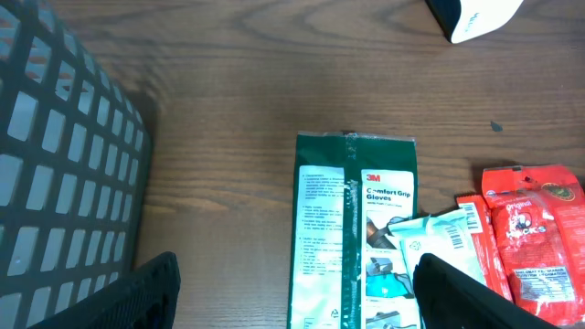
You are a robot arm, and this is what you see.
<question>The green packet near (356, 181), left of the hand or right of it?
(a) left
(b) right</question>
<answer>(b)</answer>
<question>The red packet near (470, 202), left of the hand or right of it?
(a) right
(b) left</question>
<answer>(a)</answer>
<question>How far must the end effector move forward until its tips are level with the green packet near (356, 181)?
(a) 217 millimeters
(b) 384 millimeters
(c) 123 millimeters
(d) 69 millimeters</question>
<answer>(a)</answer>
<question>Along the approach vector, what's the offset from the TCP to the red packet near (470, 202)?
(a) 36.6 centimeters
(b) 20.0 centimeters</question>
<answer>(b)</answer>
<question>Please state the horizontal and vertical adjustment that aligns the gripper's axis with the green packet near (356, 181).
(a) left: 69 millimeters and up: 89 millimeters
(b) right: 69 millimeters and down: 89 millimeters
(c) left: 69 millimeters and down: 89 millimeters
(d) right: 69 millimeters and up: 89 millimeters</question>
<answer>(b)</answer>
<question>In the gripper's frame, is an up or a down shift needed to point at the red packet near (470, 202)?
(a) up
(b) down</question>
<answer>(b)</answer>
